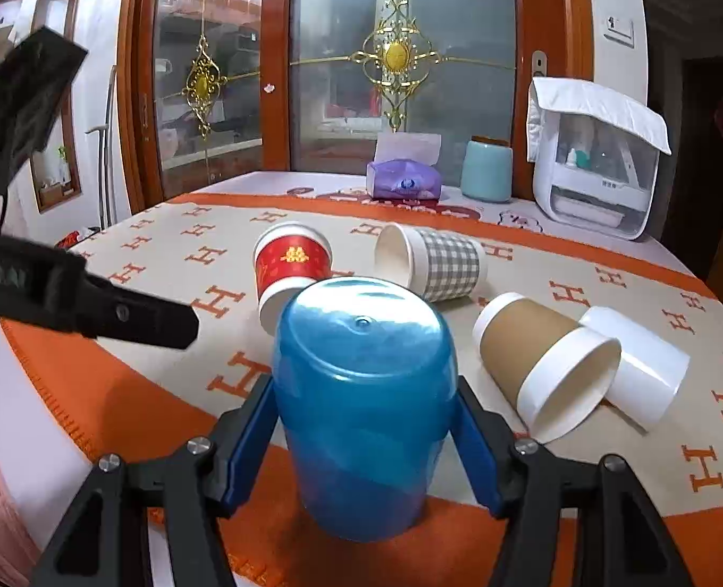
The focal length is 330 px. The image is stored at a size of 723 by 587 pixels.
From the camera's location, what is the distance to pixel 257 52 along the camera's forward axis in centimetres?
78.7

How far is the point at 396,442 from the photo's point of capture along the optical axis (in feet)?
0.274

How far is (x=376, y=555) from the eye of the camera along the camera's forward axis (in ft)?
0.359

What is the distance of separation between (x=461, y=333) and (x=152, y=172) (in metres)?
1.376

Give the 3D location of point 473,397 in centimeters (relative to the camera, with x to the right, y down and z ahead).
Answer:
(3.8, 3.5, 10.1)

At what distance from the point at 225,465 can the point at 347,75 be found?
0.883 metres

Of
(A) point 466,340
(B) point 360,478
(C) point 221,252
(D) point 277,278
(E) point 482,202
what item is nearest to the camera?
(B) point 360,478

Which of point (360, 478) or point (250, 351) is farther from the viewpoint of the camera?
point (250, 351)

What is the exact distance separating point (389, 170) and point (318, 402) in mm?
566

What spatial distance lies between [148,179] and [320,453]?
145.4 cm

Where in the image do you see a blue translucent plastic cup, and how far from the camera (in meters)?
[362,409], 0.079 meters

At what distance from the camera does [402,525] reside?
4.50 inches

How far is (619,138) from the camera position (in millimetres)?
415

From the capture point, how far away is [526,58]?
53.4 centimetres

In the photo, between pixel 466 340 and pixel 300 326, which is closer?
pixel 300 326

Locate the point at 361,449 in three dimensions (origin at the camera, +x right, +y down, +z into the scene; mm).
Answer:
(0, 43, 83)

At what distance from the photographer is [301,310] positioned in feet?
0.323

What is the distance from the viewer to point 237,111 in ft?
2.961

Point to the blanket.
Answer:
[676, 542]
